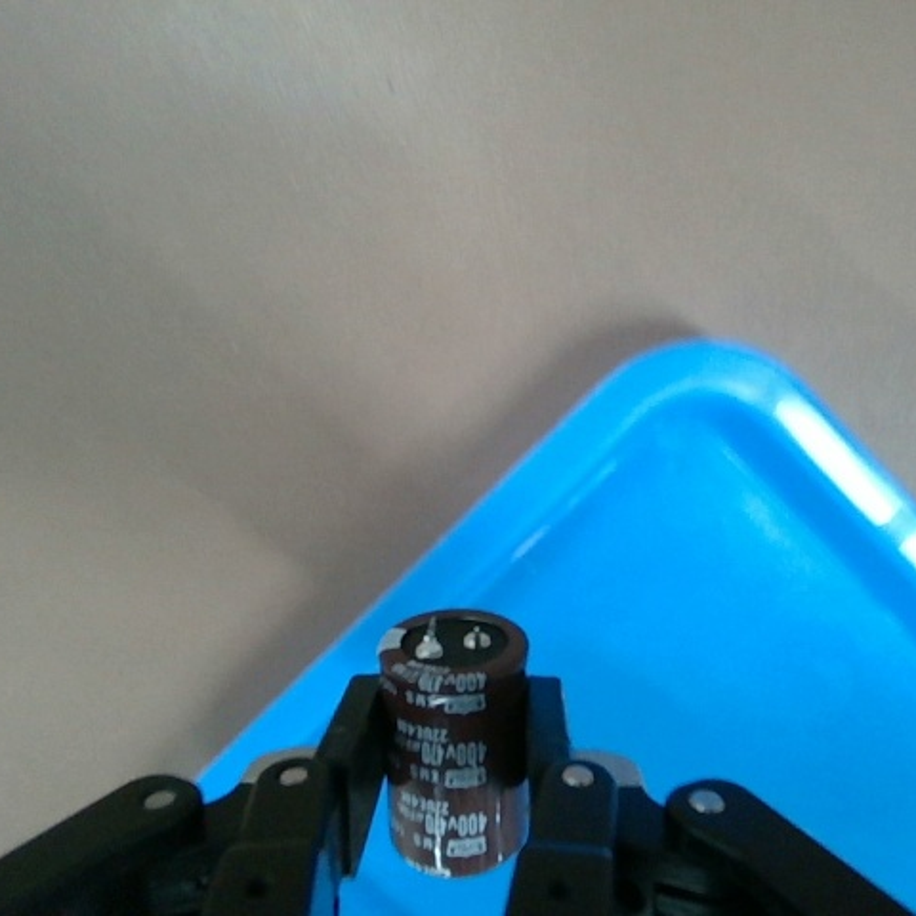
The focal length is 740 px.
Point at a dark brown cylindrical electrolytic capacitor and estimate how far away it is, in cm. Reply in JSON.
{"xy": [455, 745], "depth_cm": 14.1}
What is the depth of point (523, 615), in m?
0.234
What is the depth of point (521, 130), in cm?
21.2
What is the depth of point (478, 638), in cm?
15.4
